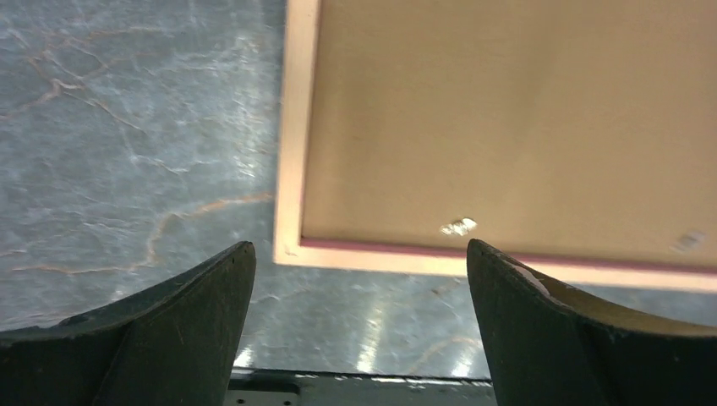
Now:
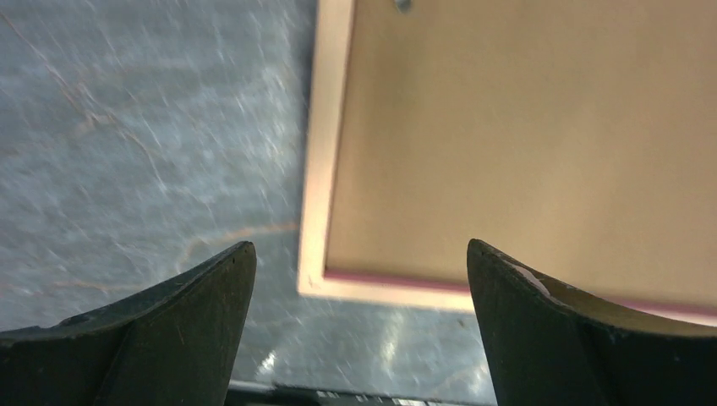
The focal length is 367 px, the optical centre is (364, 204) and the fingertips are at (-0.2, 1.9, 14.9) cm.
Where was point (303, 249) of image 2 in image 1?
[278, 220]
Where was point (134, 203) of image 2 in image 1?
[104, 176]
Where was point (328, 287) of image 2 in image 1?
[305, 256]
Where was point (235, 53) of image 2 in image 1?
[208, 19]
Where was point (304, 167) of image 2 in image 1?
[279, 135]
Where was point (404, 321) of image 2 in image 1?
[380, 293]
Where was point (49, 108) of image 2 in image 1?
[13, 76]
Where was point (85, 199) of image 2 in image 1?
[50, 173]
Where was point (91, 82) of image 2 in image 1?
[58, 48]
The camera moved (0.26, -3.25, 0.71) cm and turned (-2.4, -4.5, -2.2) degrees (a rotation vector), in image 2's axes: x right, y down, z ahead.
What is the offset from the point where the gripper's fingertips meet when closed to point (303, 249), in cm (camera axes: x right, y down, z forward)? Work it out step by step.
Same point in image 1: (278, 220)
Lens distortion: small
Corrected for the turn = (278, 220) rotated by (2.4, 4.5, 2.2) degrees = (308, 202)
Shift in y = 202 - 249 = -47 px
Pixels from centre = 202 - 204 = -2 px
Depth = (focal length * move down - pixels from centre * move ahead) / shift = (367 * (-3.25) - (-2) * 0.71) / (-47) = (-1192.75 - (-1.42)) / (-47) = -1191.33 / (-47) = 25.3 cm
Right of the camera = (x - centre x) * depth / focal length = (303 - 364) * 25.3 / 367 = -4.2 cm
Down from the camera = (y - centre y) * depth / focal length = (249 - 204) * 25.3 / 367 = 3.1 cm
From the fingertips = (right, down, depth) - fingertips = (-4.2, 3.1, 25.3) - (-0.2, 1.9, 14.9) = (-4.0, 1.2, 10.4) cm
Is that point where the fingertips would close? no
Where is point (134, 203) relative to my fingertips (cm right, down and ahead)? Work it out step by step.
Same point in image 1: (104, 176)
Lens distortion: small
Corrected for the turn = (104, 176) rotated by (2.4, 4.5, 2.2) degrees = (146, 153)
Shift in y = 153 - 203 = -50 px
Pixels from centre = 153 - 204 = -51 px
Depth = (focal length * move down - pixels from centre * move ahead) / shift = (367 * (-3.25) - (-51) * 0.71) / (-50) = (-1192.75 - (-36.21)) / (-50) = -1156.54 / (-50) = 23.1 cm
Right of the camera = (x - centre x) * depth / focal length = (134 - 364) * 23.1 / 367 = -14.5 cm
Down from the camera = (y - centre y) * depth / focal length = (203 - 204) * 23.1 / 367 = -0.1 cm
From the fingertips = (right, down, depth) - fingertips = (-14.5, -0.1, 23.1) - (-0.2, 1.9, 14.9) = (-14.3, -2.0, 8.2) cm
Is that point where the fingertips would close? no
